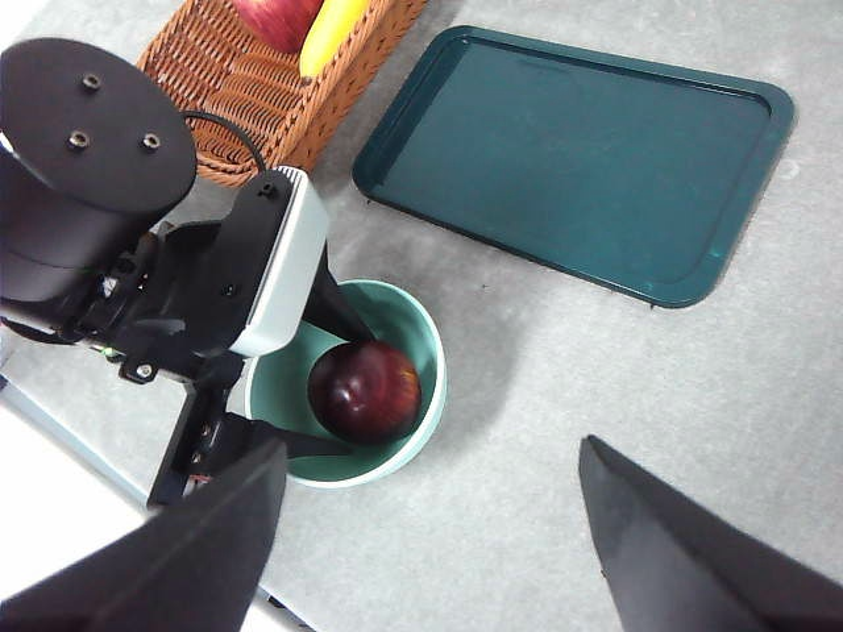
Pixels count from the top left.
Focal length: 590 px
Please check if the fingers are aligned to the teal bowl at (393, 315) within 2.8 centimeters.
no
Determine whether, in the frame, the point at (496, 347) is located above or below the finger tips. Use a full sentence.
In the frame, the point at (496, 347) is above the finger tips.
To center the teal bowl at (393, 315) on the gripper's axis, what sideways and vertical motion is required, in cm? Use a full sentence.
The in-plane displacement from the gripper axis to the teal bowl at (393, 315) amounts to 2.5 centimeters to the left and 6.4 centimeters down.
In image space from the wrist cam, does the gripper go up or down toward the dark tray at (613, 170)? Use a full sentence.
In the gripper's camera frame, the direction toward the dark tray is up.
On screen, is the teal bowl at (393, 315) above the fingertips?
Yes.
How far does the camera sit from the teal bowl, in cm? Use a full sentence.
The depth of the teal bowl is 37.6 centimeters.
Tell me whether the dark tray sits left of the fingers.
no
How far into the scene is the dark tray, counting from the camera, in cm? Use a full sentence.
The dark tray lies at roughly 38.9 centimeters from the camera.
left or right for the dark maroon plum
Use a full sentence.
The dark maroon plum lies to the gripper's left.
